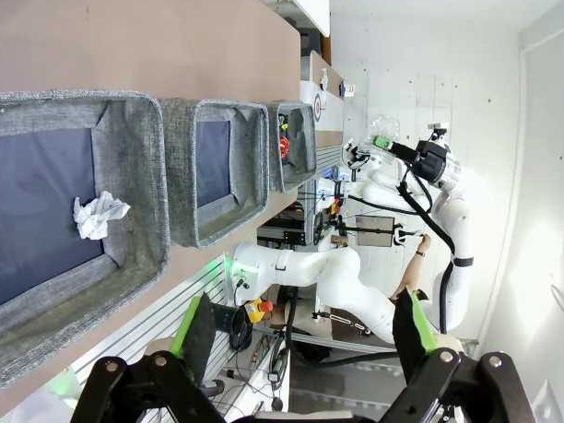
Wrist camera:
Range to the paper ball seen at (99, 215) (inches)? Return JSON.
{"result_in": 13.9}

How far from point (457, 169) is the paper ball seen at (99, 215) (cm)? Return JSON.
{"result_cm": 76.7}

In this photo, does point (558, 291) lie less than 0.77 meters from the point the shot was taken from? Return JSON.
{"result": false}

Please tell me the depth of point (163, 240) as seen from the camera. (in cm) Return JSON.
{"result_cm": 39.1}

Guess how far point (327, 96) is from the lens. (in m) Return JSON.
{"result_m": 2.303}

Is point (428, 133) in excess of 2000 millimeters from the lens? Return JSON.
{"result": true}

